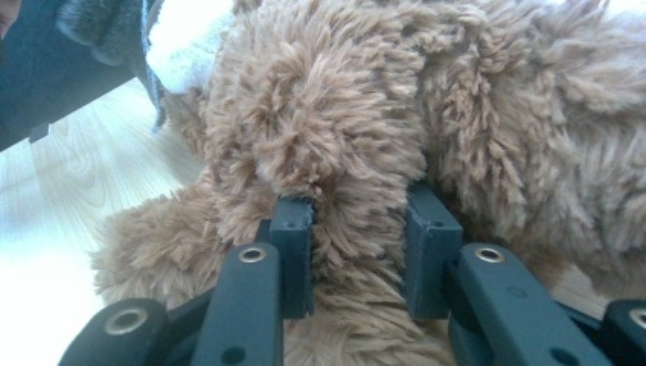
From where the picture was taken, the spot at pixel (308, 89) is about 8.4 cm away.
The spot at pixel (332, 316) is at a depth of 8.3 cm.
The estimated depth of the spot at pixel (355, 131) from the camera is 8.2 cm.
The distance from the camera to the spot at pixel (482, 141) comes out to 8.1 cm.
